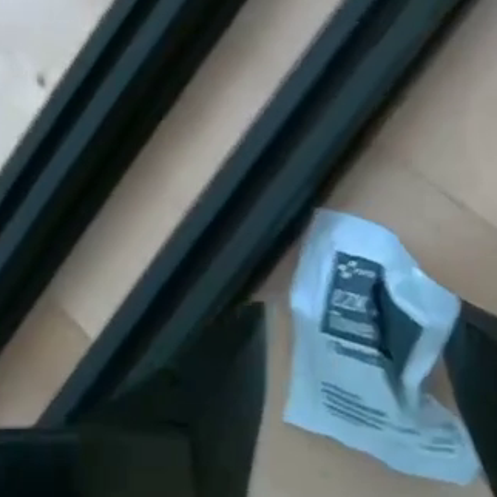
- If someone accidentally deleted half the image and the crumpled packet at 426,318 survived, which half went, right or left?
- Left
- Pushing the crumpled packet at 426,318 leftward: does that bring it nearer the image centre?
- Yes
